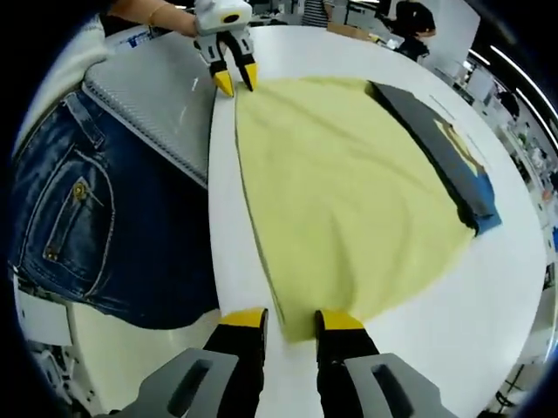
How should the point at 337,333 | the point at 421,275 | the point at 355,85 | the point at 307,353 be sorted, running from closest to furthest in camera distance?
the point at 337,333 → the point at 307,353 → the point at 421,275 → the point at 355,85

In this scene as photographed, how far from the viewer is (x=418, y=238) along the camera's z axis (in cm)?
14.1

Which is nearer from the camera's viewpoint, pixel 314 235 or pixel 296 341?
pixel 296 341

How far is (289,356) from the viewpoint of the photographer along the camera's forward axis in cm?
10.4

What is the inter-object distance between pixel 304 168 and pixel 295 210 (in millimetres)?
45

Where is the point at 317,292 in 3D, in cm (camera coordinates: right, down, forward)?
(2.0, 4.7, 12.3)

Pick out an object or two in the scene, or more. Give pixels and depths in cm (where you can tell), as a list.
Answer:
- yellow garment (349,192): 15.6 cm
- white table (505,287)

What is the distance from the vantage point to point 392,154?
0.182 m

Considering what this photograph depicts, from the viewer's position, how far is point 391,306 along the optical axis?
118 mm

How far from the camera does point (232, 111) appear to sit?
0.206 meters

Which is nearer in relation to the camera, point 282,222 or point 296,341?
point 296,341

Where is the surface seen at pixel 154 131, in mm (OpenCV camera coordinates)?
(-118, -83, 115)

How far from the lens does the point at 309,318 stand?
115mm

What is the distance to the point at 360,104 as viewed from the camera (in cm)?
22.3

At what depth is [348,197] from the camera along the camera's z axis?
0.154 meters

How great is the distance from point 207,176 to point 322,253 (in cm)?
13.9

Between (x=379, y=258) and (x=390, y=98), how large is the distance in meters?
0.279

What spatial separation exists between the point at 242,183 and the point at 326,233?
0.280 feet
